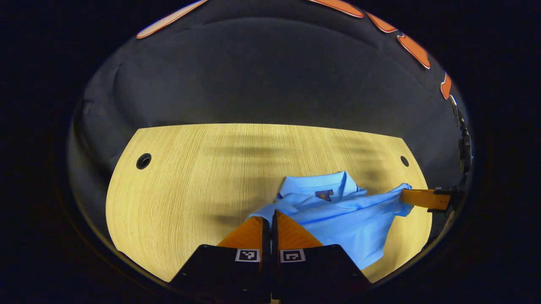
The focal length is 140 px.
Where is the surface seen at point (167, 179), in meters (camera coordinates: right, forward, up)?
(-0.231, 0.234, -0.062)

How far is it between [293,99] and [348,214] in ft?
0.984

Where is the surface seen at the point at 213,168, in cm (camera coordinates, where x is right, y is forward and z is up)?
(-12.4, 27.1, -3.1)

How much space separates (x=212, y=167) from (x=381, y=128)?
56.5 cm

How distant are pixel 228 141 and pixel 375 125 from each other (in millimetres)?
481

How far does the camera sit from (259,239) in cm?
8.3

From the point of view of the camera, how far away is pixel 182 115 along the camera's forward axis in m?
0.308

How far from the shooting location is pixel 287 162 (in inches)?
11.83

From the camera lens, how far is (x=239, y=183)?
25.5cm

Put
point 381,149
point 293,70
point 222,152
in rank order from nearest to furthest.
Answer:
point 293,70, point 222,152, point 381,149

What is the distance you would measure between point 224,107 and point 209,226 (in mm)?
300

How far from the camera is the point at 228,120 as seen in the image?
34.3 centimetres

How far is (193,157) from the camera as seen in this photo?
0.284 m

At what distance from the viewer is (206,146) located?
1.013ft

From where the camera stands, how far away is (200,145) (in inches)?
12.12

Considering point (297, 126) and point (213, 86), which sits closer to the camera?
point (213, 86)

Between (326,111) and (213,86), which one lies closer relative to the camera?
(213,86)
